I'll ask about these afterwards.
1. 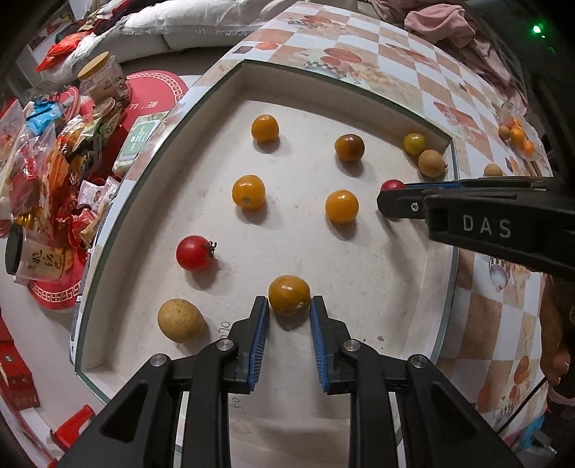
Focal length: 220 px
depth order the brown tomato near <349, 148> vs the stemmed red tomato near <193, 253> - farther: The brown tomato.
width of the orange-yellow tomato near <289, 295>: 2.3 cm.
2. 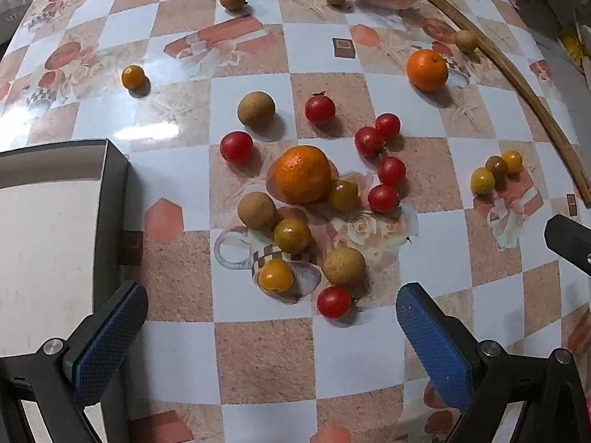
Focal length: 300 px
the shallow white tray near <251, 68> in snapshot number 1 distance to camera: 15.5 cm.
